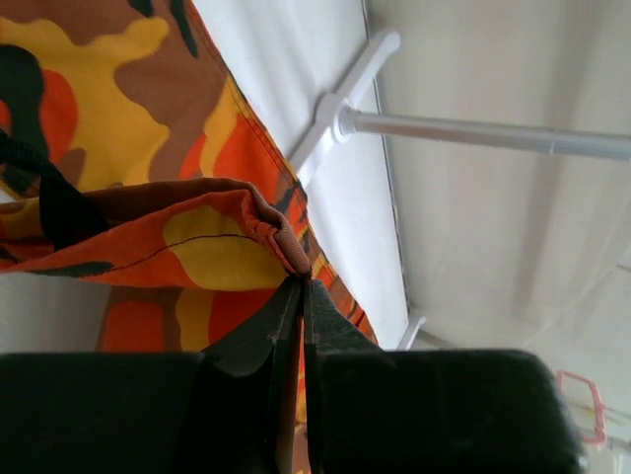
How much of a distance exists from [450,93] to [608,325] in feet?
1.901

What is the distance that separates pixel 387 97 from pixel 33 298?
0.559 meters

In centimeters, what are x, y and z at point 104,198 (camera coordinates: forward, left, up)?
(18.6, 10.4, 2.1)

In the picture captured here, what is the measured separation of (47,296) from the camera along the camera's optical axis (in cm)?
24.9

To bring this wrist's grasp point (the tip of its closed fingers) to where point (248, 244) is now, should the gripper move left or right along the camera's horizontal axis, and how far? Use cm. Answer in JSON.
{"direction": "left", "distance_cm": 2.3}

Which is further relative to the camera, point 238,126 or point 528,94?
point 528,94

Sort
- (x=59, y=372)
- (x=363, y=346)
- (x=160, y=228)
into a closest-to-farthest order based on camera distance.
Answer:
(x=59, y=372) < (x=363, y=346) < (x=160, y=228)

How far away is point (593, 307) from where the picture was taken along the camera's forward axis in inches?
29.61

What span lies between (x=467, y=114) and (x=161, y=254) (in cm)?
55.3

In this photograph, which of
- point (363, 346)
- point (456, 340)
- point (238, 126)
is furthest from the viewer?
point (456, 340)

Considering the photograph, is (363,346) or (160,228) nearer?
(363,346)

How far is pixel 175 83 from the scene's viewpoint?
290 millimetres

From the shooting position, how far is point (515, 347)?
3.202 ft

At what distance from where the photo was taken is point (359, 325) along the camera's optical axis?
69.5 centimetres

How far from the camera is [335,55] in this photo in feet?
1.567

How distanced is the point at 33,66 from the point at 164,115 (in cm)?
8.8

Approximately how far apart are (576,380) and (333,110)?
3.009 ft

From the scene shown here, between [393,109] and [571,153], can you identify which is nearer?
[571,153]

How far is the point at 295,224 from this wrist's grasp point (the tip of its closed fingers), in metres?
0.286

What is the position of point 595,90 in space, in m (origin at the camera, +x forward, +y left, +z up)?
(0.485, -0.352, 0.193)

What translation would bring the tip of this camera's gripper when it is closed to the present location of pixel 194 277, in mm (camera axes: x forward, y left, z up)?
(24, 50, 0)

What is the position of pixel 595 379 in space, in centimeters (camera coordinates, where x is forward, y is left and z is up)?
(91.5, -66.6, -32.8)

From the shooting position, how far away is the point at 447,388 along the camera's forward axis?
1.25 inches

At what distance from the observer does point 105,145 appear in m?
0.259

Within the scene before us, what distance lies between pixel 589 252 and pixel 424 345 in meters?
0.593

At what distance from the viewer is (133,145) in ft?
0.907

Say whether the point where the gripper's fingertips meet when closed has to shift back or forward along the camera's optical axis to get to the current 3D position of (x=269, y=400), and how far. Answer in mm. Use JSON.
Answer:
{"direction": "back", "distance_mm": 87}
